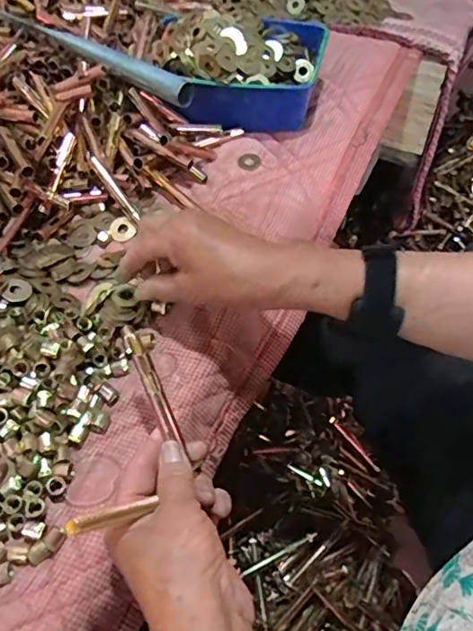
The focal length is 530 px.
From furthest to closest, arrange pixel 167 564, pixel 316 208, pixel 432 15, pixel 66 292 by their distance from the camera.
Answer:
pixel 432 15, pixel 316 208, pixel 66 292, pixel 167 564

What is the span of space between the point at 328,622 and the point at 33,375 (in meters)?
0.449

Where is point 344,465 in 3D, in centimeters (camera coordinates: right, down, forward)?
(15.6, 21.5, 75.4)

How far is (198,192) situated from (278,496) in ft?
1.236

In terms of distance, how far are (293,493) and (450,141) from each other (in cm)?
84.7

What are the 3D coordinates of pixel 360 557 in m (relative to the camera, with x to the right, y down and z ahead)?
(0.149, 0.293, 0.632)

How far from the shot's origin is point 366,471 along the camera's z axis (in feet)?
2.493

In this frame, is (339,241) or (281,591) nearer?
(281,591)

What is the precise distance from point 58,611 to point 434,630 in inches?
9.57

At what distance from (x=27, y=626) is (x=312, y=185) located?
1.488ft

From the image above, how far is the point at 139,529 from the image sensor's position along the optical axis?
302 millimetres

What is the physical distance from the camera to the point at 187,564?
279mm

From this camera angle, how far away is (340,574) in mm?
623

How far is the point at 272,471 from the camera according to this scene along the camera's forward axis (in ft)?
2.345

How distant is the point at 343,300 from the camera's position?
1.202 ft

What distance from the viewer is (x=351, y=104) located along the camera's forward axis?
0.631 meters

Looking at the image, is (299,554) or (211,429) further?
(299,554)

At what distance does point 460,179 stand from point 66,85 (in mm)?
841

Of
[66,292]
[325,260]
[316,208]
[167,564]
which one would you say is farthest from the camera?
[316,208]

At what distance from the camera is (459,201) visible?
1.075 meters

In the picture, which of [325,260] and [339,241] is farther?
[339,241]

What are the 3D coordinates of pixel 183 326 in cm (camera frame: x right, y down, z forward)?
(-4.5, 1.0, 44.8)

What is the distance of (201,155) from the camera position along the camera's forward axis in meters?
0.564
